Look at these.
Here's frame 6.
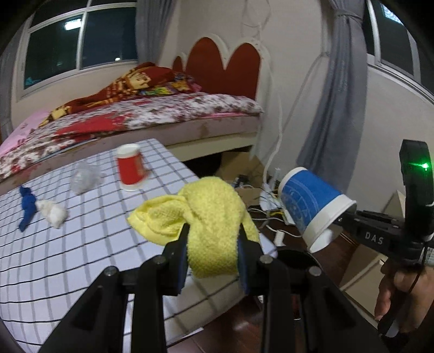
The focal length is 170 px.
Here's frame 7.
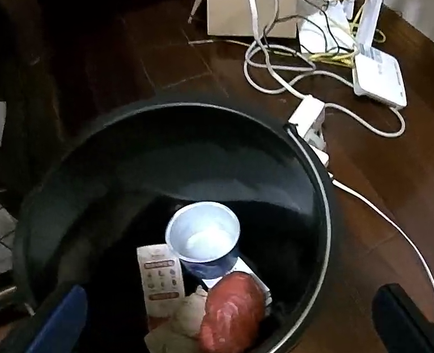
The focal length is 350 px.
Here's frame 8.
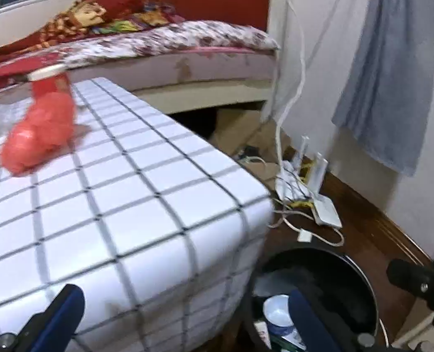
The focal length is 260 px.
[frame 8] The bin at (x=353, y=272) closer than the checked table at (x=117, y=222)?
nope
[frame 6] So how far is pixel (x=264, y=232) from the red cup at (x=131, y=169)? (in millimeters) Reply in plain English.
About 711 mm.
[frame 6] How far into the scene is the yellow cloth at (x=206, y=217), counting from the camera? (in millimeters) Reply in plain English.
Maybe 106 mm.
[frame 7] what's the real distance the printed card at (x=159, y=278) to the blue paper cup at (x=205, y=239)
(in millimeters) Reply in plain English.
75 mm or so.
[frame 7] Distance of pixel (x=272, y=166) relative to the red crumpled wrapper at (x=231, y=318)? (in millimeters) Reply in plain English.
Around 146 mm.
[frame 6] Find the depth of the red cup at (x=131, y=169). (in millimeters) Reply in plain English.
About 296 mm.
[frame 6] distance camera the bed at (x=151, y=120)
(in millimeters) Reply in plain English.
The depth is 596 mm.
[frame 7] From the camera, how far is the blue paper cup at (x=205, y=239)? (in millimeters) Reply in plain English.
The depth is 428 mm.
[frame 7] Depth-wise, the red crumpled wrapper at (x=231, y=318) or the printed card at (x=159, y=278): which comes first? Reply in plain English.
The red crumpled wrapper is in front.
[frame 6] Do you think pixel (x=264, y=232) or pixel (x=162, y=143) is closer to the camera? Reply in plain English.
It's pixel (x=162, y=143).
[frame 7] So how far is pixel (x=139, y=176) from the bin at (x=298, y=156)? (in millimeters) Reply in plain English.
Just about 178 mm.
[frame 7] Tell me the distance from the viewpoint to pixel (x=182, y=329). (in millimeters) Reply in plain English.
Close to 353 mm.
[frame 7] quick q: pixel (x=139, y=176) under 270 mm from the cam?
nope
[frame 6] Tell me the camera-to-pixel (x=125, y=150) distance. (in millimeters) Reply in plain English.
It's roughly 289 mm from the lens.
